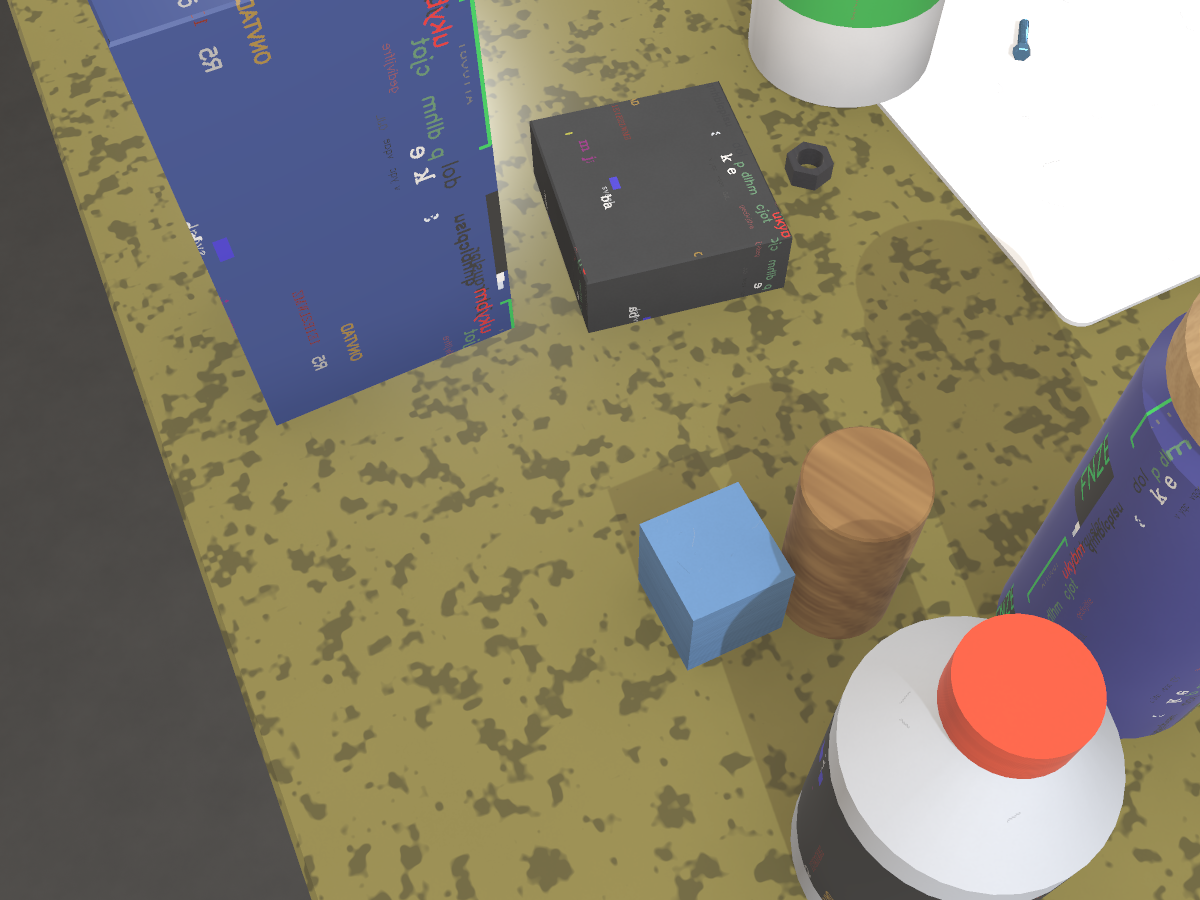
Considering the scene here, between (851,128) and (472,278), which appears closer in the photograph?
(472,278)

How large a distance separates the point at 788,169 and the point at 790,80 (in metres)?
0.044

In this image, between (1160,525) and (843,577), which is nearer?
(1160,525)

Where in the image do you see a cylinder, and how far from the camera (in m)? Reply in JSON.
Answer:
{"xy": [854, 528], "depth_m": 0.333}

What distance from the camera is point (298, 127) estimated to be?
0.335 meters

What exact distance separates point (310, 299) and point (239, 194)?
0.053m

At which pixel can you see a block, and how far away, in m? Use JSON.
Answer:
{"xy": [713, 575], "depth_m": 0.359}

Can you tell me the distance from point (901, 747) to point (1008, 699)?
0.030m

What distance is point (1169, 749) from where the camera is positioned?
369 mm

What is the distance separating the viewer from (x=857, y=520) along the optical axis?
334mm

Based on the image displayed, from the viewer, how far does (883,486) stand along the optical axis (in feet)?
1.113

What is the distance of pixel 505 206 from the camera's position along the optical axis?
48.3 centimetres

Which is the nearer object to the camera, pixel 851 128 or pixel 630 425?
pixel 630 425

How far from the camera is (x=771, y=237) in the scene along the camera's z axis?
1.428 feet

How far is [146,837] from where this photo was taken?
126.5 cm

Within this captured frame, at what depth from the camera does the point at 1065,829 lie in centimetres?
25.9

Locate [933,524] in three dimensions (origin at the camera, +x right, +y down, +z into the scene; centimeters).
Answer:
(10.9, 2.4, 40.9)

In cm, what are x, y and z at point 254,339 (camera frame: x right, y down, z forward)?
(-10.9, -3.5, 39.2)

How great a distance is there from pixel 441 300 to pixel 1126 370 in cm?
24.0
